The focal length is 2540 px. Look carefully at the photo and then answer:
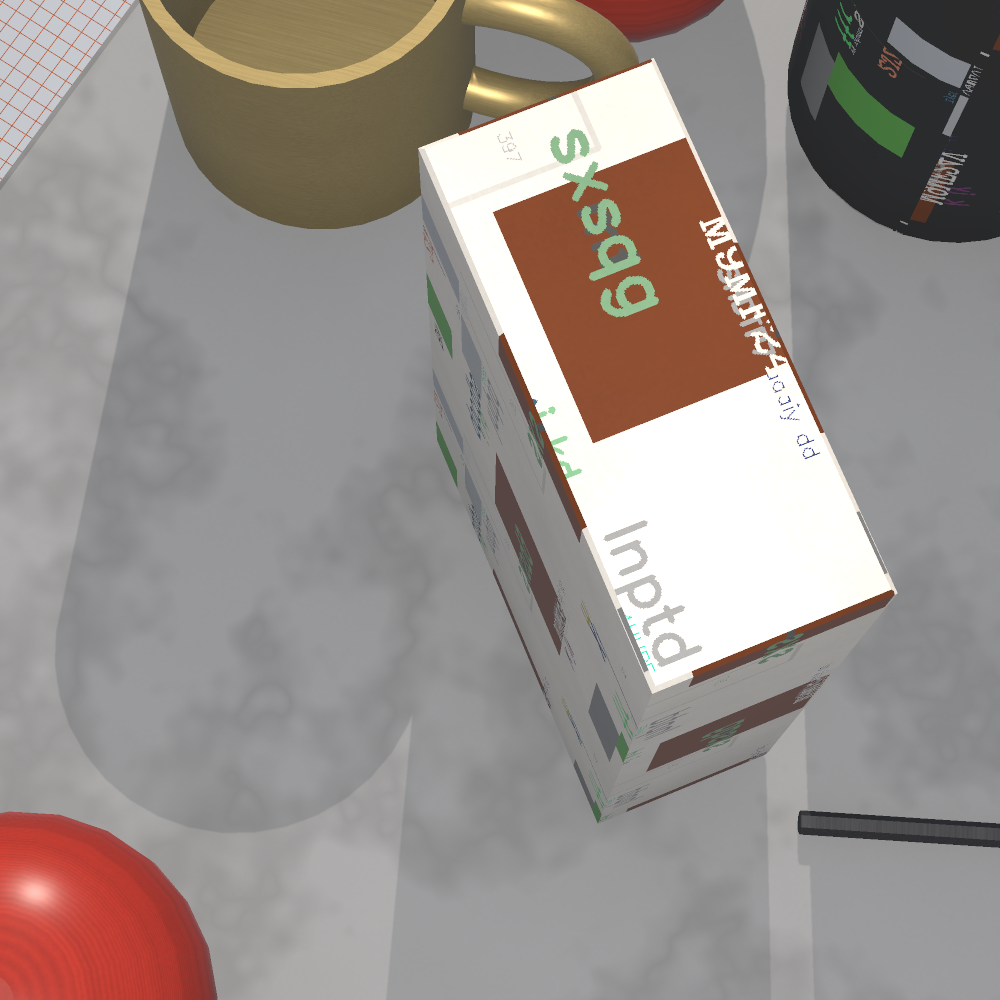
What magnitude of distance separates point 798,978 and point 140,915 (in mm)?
143

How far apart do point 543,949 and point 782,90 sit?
20.1cm

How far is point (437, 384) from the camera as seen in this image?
50.6 cm

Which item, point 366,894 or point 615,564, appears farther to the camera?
point 366,894

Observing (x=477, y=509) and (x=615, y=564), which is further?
(x=477, y=509)

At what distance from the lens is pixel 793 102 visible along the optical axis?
1.853 ft

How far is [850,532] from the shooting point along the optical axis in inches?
14.69

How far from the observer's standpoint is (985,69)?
1.555 feet

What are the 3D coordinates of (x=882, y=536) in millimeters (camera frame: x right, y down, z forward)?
(84, 8, 555)

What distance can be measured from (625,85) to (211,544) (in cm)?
19.7

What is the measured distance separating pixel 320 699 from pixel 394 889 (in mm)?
44

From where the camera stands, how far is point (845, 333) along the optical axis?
0.565m

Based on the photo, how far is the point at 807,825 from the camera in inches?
21.08

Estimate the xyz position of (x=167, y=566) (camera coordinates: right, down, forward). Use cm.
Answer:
(-7.2, 1.4, 55.2)

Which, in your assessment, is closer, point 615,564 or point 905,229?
point 615,564

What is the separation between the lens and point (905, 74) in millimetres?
493

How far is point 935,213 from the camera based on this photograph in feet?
1.797
